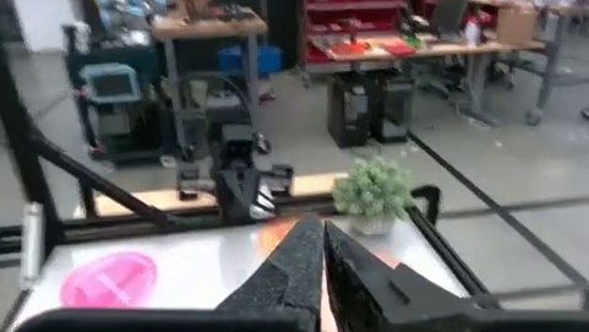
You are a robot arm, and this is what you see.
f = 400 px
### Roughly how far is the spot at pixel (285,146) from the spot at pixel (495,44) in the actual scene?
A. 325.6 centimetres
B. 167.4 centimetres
B

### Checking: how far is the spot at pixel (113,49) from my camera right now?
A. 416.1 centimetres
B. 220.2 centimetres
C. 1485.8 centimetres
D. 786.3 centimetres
B

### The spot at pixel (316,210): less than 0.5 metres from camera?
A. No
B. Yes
A

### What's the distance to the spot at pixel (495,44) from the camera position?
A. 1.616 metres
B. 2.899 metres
B

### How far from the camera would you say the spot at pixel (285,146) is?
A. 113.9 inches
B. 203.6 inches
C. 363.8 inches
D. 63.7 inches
A

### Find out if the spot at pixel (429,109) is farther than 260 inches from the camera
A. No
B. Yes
A

